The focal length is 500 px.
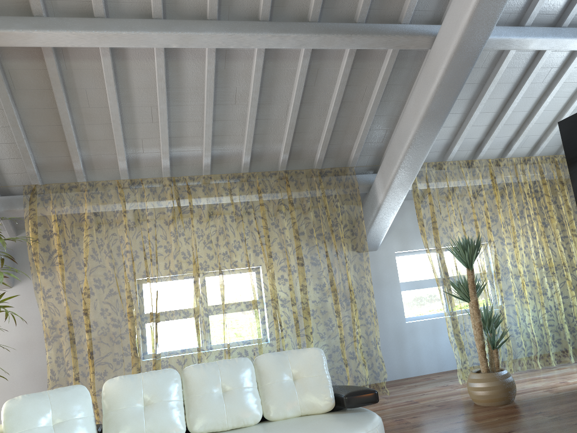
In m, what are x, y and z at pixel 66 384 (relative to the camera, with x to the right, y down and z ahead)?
(-4.55, 3.43, 10.23)

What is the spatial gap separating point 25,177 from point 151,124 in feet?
4.66

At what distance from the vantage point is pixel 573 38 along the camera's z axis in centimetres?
476

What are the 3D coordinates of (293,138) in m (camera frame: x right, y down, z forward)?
(0.05, -0.84, 5.40)

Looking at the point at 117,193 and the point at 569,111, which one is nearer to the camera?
the point at 569,111

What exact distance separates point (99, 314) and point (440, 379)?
24.2 feet

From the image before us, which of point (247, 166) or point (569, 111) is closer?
point (247, 166)

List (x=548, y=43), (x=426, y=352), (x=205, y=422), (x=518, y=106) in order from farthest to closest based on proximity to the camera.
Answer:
1. (x=426, y=352)
2. (x=518, y=106)
3. (x=548, y=43)
4. (x=205, y=422)

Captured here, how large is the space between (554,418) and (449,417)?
0.80 m

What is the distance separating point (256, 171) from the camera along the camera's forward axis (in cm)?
569

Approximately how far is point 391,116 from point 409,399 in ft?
9.78

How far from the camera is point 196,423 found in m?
3.04

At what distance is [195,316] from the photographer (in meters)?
14.9

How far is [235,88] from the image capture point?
15.4 feet

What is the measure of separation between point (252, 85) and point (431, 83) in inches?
63.8

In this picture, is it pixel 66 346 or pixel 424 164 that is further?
pixel 424 164

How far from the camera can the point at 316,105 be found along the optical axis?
5.08 meters

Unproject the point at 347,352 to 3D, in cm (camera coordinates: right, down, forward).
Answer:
(122, 280, 1032)

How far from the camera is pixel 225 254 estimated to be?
35.9 ft

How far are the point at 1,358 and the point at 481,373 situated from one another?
16.0 ft

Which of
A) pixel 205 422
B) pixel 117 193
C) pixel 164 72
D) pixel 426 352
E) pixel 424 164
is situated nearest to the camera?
pixel 205 422

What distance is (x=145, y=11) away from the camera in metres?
3.91

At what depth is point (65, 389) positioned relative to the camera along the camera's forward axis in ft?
9.93
